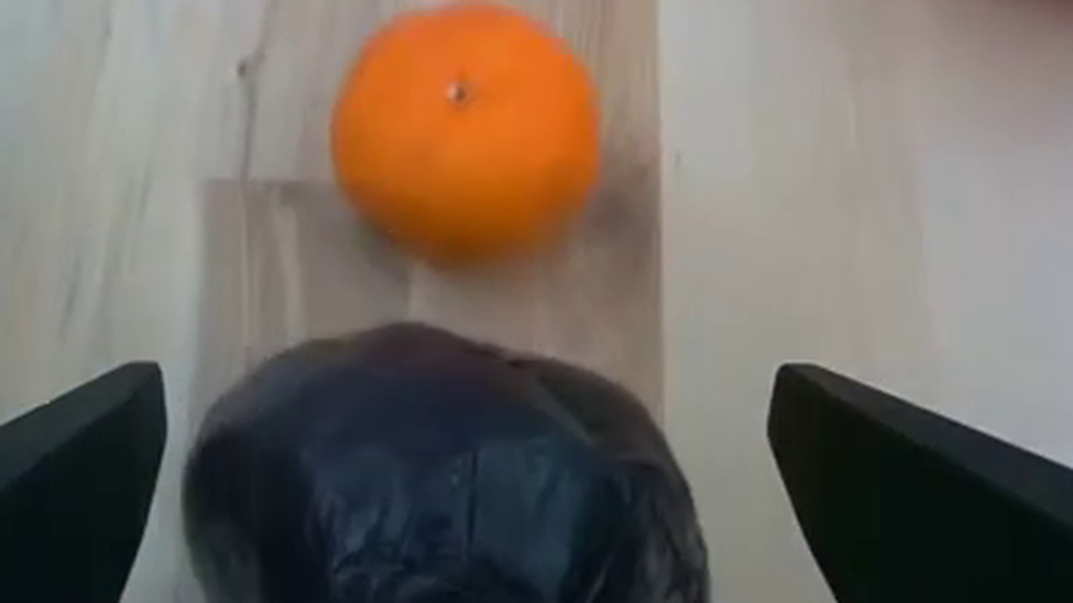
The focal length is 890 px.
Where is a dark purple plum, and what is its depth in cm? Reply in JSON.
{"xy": [449, 527], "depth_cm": 9.1}
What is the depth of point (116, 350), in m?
0.158
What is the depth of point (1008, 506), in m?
0.071
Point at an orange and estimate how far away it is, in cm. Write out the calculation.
Position in the image: (465, 129)
Edge pixels: (331, 130), (599, 130)
Apparent size = 599 - 331 = 268 px
Real size ≈ 4.3 cm
Depth = focal length × real size / apparent size = 890 × 4.3 / 268 = 14.3 cm
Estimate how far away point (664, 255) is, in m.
0.156
